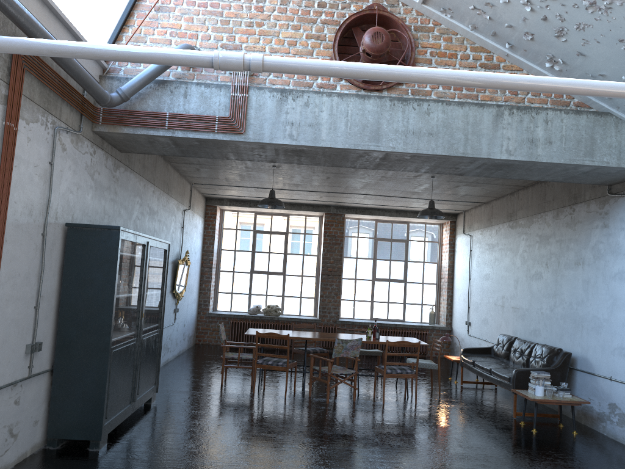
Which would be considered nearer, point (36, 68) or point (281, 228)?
point (36, 68)

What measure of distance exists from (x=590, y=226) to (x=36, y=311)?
7.41m

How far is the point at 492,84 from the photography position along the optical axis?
320cm

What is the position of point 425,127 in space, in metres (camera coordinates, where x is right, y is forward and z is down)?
(1.35, 6.43, -1.27)

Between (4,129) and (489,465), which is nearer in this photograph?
(4,129)

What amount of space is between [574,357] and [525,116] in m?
4.02

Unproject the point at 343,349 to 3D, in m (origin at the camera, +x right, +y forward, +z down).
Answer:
(0.47, 8.32, 1.77)

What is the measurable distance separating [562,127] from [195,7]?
15.3ft

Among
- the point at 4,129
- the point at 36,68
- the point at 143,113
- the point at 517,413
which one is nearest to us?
the point at 4,129

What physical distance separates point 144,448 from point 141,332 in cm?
153

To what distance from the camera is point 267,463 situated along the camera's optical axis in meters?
5.41

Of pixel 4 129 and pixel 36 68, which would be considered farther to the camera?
pixel 36 68

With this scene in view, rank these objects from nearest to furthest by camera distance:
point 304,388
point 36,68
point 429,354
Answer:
point 36,68, point 304,388, point 429,354

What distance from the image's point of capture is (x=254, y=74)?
6.52 meters

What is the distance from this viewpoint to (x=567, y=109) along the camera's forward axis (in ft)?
21.8

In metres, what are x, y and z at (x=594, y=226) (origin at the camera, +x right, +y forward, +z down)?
(4.14, 7.96, -0.11)

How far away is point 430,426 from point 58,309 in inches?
192

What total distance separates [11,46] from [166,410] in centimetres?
542

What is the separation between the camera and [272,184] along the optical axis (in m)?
11.9

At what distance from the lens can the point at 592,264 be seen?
7.93 meters

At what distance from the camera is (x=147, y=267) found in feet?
22.4

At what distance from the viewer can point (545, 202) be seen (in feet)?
31.4

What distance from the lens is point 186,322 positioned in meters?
12.9
